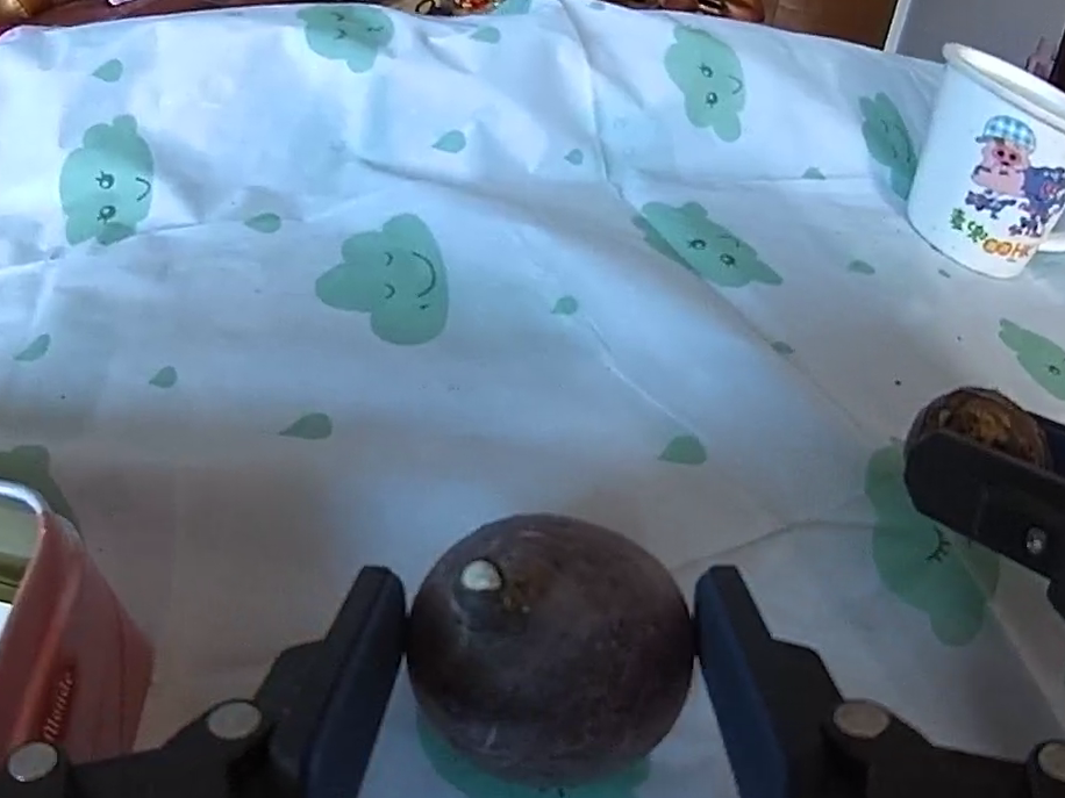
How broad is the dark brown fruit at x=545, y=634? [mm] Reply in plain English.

Width-wise, the dark brown fruit at x=545, y=634 comes in at 46mm.

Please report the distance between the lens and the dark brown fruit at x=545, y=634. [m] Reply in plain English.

The dark brown fruit at x=545, y=634 is at a depth of 0.101m.

